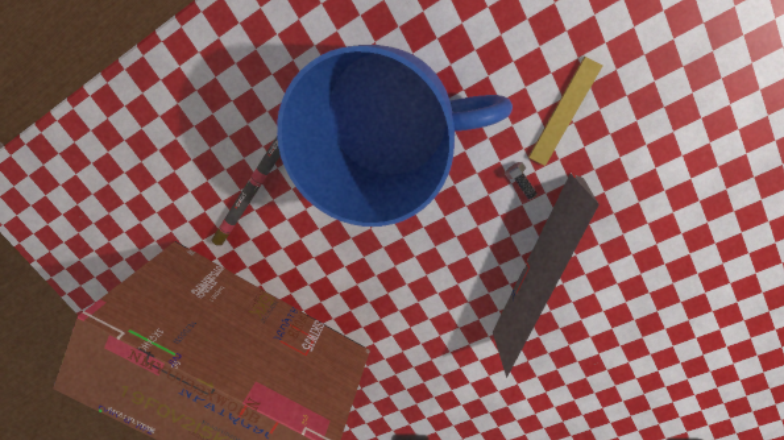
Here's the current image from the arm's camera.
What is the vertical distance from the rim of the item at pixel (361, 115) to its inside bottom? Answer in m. 0.078
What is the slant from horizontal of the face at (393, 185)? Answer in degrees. 84
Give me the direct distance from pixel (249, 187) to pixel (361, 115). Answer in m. 0.101
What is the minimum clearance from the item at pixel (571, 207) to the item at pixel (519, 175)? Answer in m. 0.017
